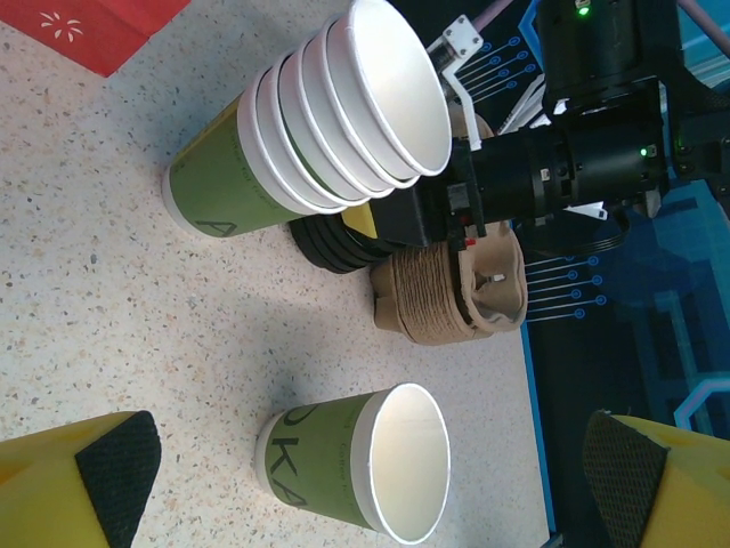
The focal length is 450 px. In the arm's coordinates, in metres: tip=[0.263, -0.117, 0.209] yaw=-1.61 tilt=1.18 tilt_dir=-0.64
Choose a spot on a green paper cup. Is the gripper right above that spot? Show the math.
Green paper cup: pixel (363, 461)
Spot straight below the gripper: (26, 446)
Offset right in the image ≈ 0.122 m
Offset up in the image ≈ -0.004 m
Image right, in the arm's axes = (cos(yaw), sin(yaw)) = (cos(-1.61), sin(-1.61)) = (-0.039, -0.999)
Image up, in the arm's axes = (-sin(yaw), cos(yaw)) = (0.999, -0.039)
Move = offset right * image right + offset up * image up = 0.122 * (-0.039, -0.999) + (-0.004) * (0.999, -0.039) = (-0.009, -0.122) m
Target = tip + move = (0.263, -0.117) + (-0.009, -0.122) = (0.254, -0.239) m
Length of the move = sqrt((-0.009)^2 + (-0.122)^2) = 0.122 m
Lined up (within 0.02 m)? 0.122 >= 0.02, so no
